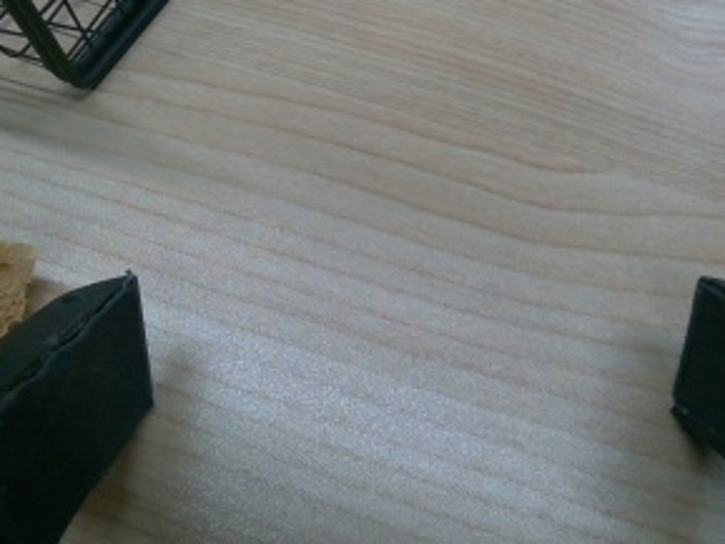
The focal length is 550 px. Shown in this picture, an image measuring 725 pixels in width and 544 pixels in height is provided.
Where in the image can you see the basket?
(58, 8)

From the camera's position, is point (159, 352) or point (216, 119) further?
point (216, 119)

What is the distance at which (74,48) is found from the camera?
0.421ft

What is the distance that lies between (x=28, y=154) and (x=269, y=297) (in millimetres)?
66

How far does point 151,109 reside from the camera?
0.125 metres

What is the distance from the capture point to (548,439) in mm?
94

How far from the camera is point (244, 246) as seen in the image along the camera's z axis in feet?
0.360

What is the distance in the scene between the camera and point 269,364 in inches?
3.93

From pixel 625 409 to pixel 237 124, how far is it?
9.8 centimetres

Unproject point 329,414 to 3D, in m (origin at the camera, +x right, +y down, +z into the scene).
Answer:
(-0.006, 0.025, 0.096)

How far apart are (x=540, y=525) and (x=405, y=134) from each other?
0.081 metres

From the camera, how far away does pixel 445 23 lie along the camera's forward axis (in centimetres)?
13.6

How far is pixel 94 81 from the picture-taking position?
0.415ft

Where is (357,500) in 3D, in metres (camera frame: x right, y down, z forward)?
(-0.001, 0.037, 0.090)

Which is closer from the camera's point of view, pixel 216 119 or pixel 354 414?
pixel 354 414

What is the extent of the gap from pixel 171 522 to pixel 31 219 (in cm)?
6.9

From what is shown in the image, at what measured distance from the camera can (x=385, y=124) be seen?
0.123m

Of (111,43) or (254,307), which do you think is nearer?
(254,307)
